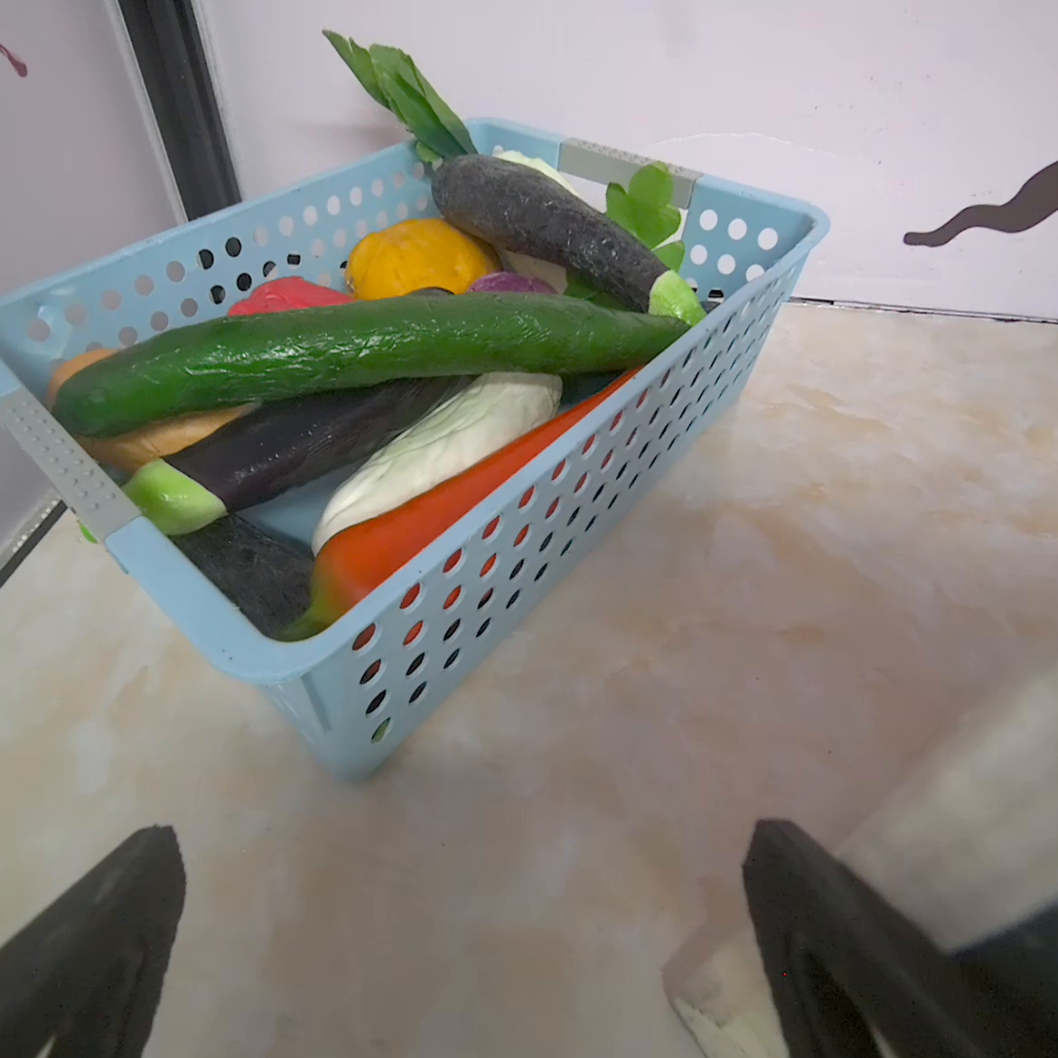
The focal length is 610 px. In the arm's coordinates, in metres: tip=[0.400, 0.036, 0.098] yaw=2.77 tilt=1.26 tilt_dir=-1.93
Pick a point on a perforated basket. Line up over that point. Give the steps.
Perforated basket: pixel (355, 683)
Spot straight below the gripper: (464, 986)
Gap right in the image ~ -0.025 m
Gap up in the image ~ 0.047 m
Image right, in the arm's axes = (cos(yaw), sin(yaw)) = (cos(2.77), sin(2.77)) = (-0.932, 0.363)
Image up, in the arm's axes = (-sin(yaw), cos(yaw)) = (-0.363, -0.932)
Move = gap right * image right + gap up * image up = -0.025 * (-0.932, 0.363) + 0.047 * (-0.363, -0.932) = (0.006, -0.053) m
Goal = tip + move = (0.400, 0.036) + (0.006, -0.053) = (0.406, -0.017) m
Length of the move = sqrt(0.006**2 + (-0.053)**2) = 0.053 m
Lined up to begin with (within 0.02 m)? 0.053 >= 0.02, so no
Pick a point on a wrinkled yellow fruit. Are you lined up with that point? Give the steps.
Wrinkled yellow fruit: pixel (422, 254)
Spot straight below the gripper: (464, 986)
Gap right in the image ~ -0.015 m
Gap up in the image ~ 0.273 m
Image right, in the arm's axes = (cos(yaw), sin(yaw)) = (cos(2.77), sin(2.77)) = (-0.932, 0.363)
Image up, in the arm's axes = (-sin(yaw), cos(yaw)) = (-0.363, -0.932)
Move = gap right * image right + gap up * image up = -0.015 * (-0.932, 0.363) + 0.273 * (-0.363, -0.932) = (-0.085, -0.260) m
Goal = tip + move = (0.400, 0.036) + (-0.085, -0.260) = (0.315, -0.224) m
Length of the move = sqrt((-0.085)**2 + (-0.260)**2) = 0.274 m
Lined up (within 0.02 m)? 0.274 >= 0.02, so no
